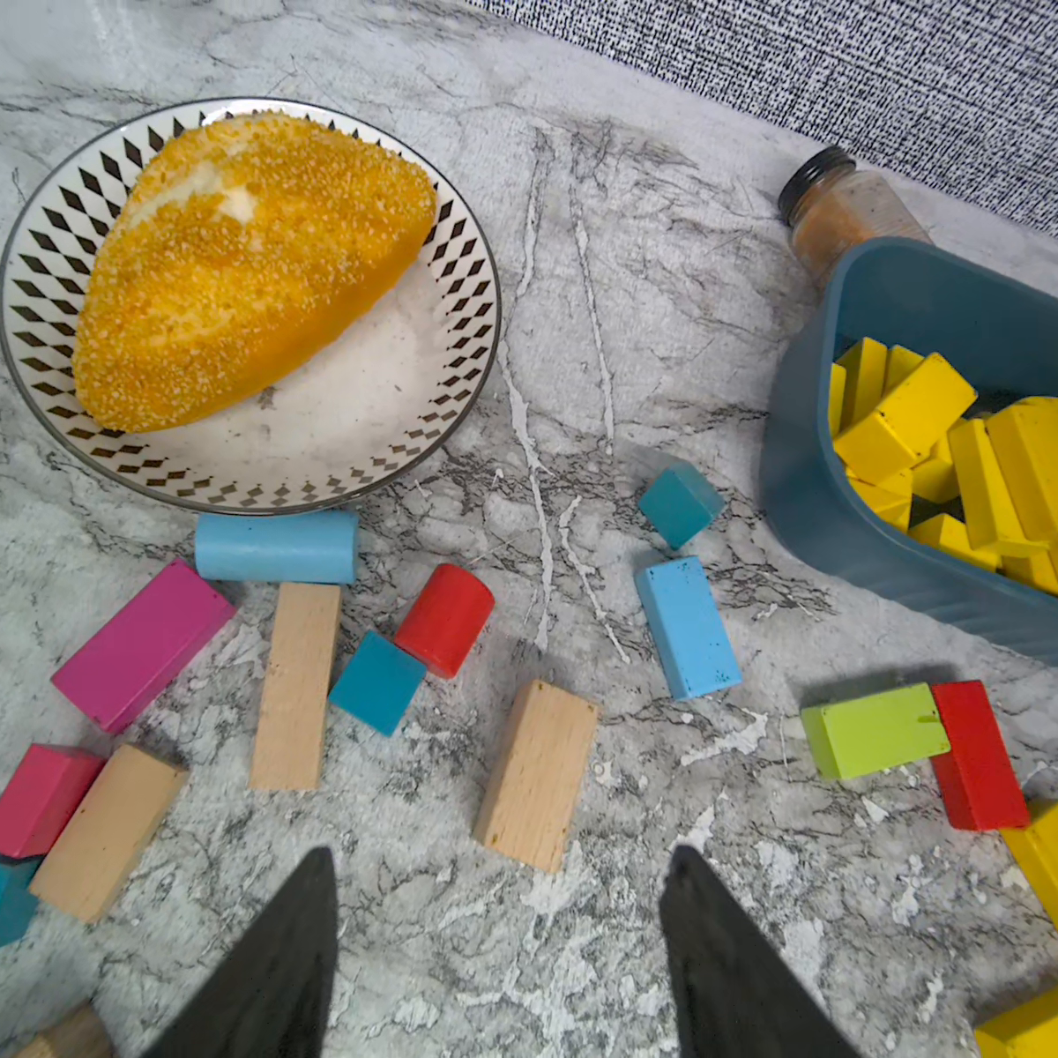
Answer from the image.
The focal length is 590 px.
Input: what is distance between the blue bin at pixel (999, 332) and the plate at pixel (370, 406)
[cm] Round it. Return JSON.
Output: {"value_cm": 33}
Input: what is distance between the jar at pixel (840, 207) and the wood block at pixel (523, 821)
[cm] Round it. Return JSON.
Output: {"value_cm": 34}
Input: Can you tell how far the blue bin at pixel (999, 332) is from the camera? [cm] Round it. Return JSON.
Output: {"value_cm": 31}
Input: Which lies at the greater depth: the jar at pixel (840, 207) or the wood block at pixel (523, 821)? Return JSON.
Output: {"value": "jar"}
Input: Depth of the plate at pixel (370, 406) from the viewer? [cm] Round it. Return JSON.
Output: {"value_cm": 28}
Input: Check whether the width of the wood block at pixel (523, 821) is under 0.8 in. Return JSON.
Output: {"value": false}
